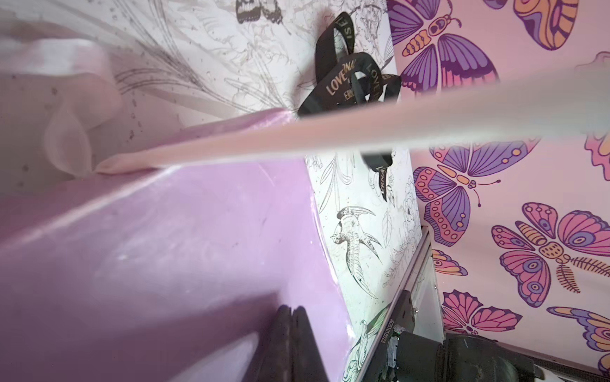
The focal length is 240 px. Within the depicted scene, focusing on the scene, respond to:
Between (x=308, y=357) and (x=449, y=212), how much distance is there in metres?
0.59

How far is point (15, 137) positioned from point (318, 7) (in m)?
0.29

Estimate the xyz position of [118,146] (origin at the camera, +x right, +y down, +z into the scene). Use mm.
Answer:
(-99, -22, 120)

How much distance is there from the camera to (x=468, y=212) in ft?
1.76

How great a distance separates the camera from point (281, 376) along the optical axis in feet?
0.20

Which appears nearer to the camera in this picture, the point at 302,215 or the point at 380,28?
the point at 302,215

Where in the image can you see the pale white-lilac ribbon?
(331,135)

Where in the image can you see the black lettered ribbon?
(349, 84)

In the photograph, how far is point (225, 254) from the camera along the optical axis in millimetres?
81

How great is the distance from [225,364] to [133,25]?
165 mm

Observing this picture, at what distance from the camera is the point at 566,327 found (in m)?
0.50

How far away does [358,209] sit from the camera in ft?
1.07

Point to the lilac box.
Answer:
(148, 252)

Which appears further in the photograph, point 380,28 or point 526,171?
point 526,171

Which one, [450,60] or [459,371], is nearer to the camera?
[459,371]

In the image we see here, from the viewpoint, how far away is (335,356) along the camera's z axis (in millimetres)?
121

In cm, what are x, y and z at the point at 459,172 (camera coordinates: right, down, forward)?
(32.6, -3.8, 52.1)

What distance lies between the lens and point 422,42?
484mm

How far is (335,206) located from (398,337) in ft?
0.72

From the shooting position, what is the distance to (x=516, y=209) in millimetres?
487
